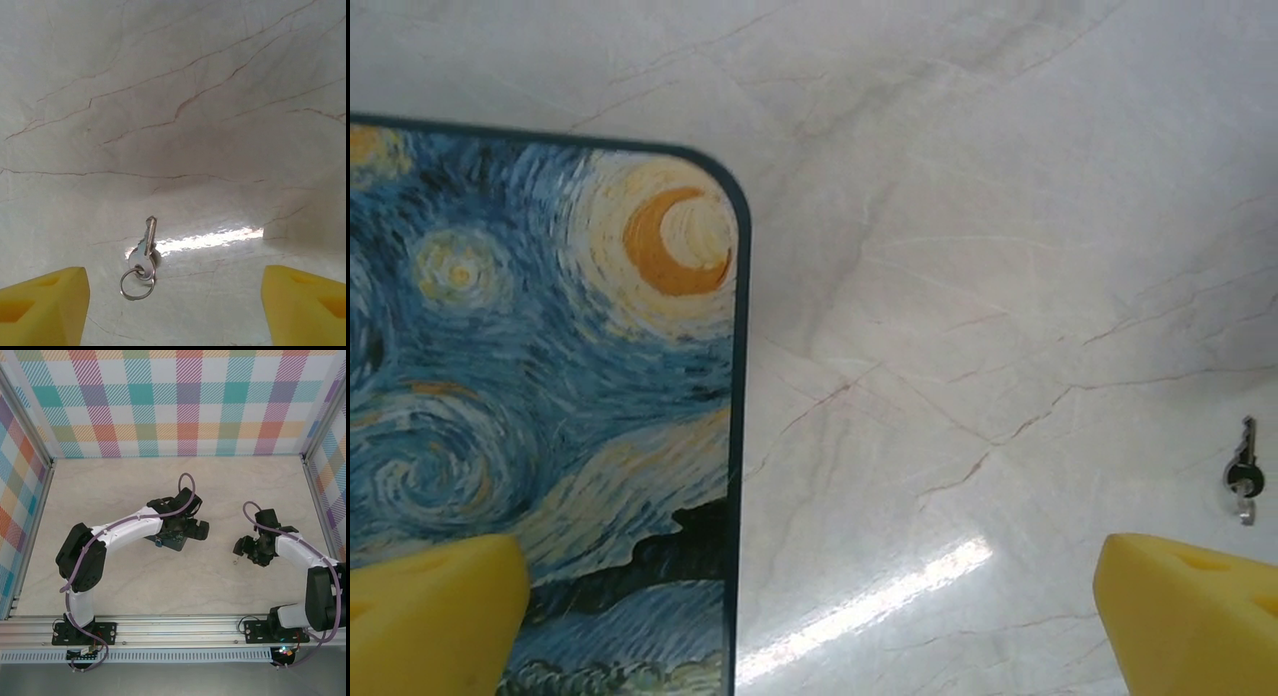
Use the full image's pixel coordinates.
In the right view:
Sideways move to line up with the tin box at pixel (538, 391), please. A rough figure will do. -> 0.05 meters left
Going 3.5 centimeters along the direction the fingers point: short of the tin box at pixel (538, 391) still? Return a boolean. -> false
